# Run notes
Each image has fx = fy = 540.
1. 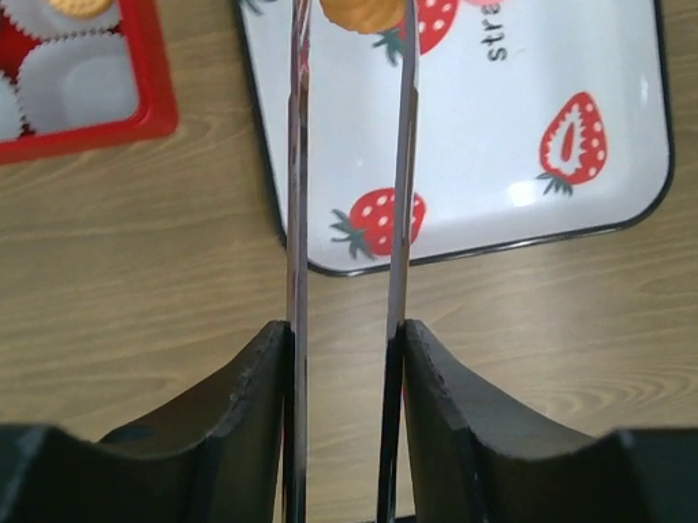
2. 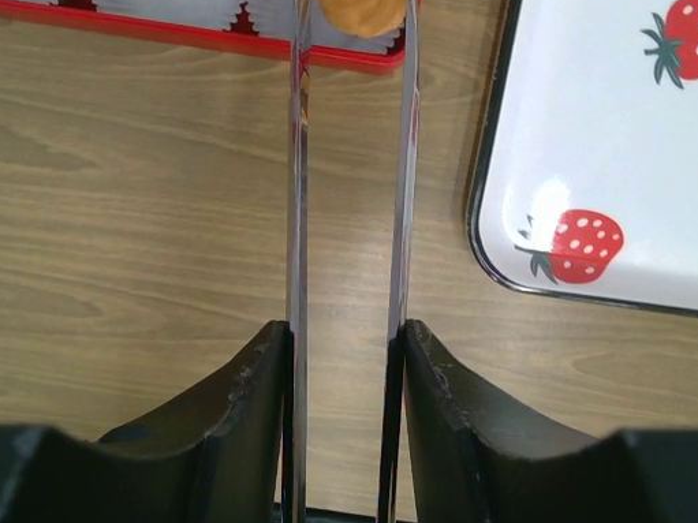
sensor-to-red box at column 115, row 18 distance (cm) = 24.1
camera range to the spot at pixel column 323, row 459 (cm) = 36.8
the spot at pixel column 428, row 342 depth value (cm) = 12.1
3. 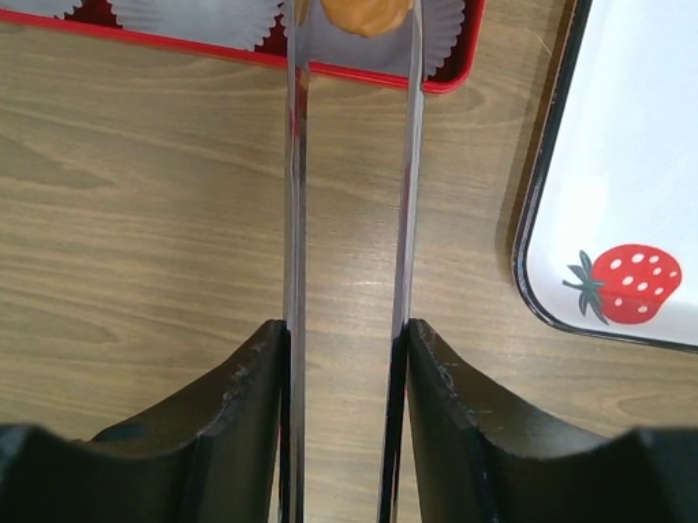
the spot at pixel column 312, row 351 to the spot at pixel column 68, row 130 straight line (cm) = 18.2
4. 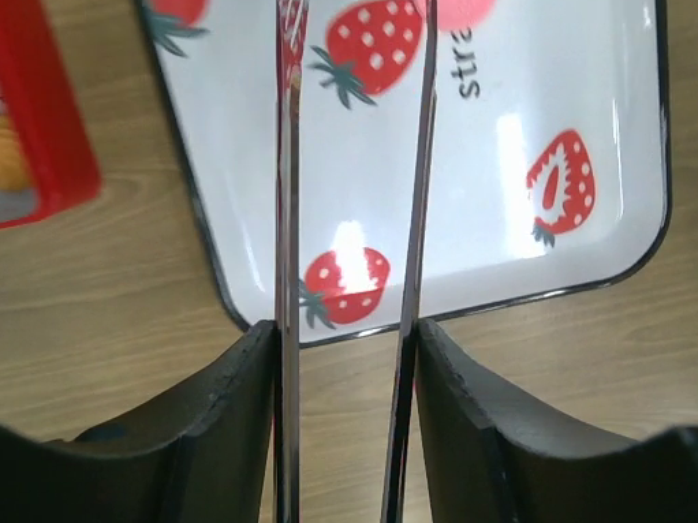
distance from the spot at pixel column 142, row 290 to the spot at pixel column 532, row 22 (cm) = 27.0
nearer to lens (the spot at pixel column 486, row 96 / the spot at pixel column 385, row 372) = spot at pixel column 486, row 96
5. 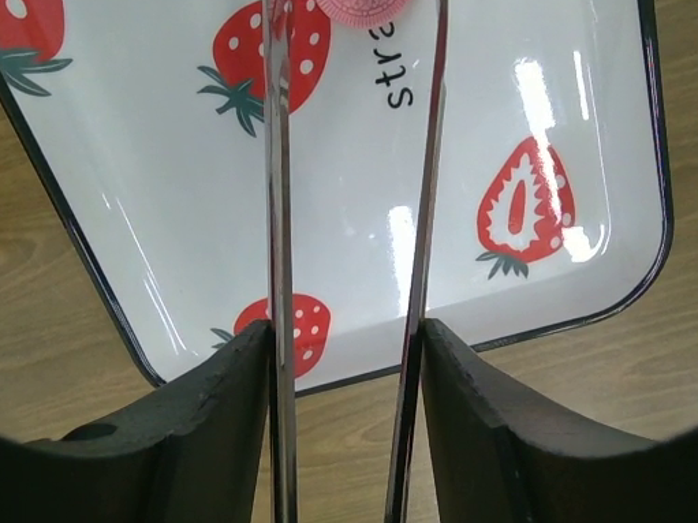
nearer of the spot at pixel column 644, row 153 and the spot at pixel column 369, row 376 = spot at pixel column 644, row 153
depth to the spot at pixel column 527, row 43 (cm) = 22.5
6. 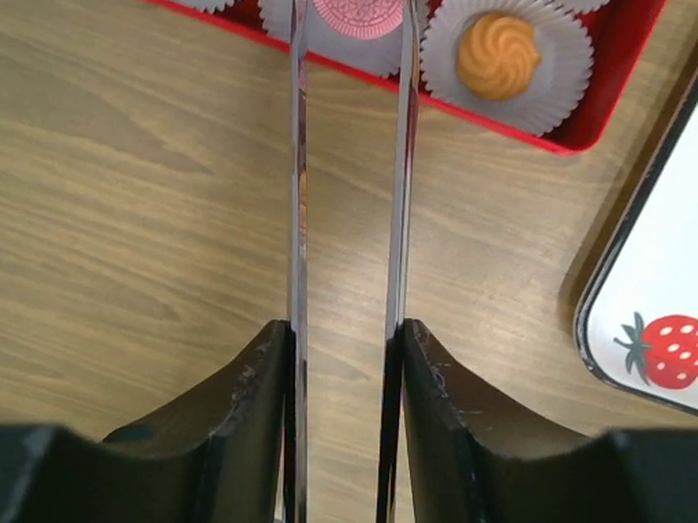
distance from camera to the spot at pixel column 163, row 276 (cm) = 32.1
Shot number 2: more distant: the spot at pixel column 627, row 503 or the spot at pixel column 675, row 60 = spot at pixel column 675, row 60
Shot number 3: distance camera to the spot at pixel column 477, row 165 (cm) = 28.6
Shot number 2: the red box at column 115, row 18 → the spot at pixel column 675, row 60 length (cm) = 29.5
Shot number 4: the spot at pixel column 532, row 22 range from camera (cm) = 28.6
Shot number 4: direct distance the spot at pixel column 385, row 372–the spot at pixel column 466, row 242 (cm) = 9.9
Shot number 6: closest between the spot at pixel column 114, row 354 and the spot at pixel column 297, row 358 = spot at pixel column 297, row 358
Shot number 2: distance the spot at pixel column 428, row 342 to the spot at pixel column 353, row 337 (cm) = 22.6
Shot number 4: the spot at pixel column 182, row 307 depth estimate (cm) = 32.8
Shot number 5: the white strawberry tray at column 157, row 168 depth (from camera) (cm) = 24.8
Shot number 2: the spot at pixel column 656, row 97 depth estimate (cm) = 30.3
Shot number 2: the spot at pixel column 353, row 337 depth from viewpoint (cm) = 34.5
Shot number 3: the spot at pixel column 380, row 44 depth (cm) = 25.0
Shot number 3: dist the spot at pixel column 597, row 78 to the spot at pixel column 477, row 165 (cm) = 7.2
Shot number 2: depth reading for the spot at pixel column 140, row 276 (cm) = 33.5
